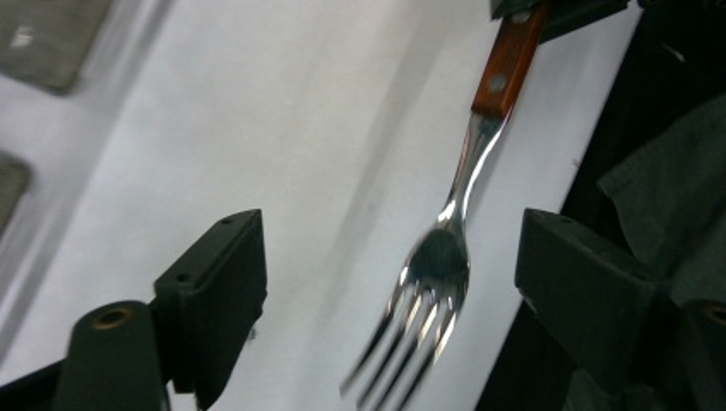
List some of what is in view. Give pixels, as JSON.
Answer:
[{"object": "fork", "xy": [446, 257]}]

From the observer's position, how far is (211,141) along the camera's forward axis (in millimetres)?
183

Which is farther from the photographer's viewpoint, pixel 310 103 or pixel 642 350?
pixel 310 103

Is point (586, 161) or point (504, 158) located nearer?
point (504, 158)

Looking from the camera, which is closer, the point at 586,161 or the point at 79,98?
the point at 79,98

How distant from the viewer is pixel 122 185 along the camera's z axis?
0.593 ft

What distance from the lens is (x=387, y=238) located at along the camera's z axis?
0.184m

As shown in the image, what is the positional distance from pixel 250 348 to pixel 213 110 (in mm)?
118

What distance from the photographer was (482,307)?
0.604 ft

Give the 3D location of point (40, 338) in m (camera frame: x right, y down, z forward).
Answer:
(-0.154, 0.063, 0.176)

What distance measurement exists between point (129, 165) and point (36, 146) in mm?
45

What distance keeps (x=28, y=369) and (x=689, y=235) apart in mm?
378

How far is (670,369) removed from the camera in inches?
2.45

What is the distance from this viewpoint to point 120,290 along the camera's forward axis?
0.178 meters

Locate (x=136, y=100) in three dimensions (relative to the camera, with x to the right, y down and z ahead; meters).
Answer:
(-0.112, -0.052, 0.183)

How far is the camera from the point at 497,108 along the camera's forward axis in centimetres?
12.5

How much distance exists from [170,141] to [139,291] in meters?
0.075

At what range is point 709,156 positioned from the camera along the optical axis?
24.8cm
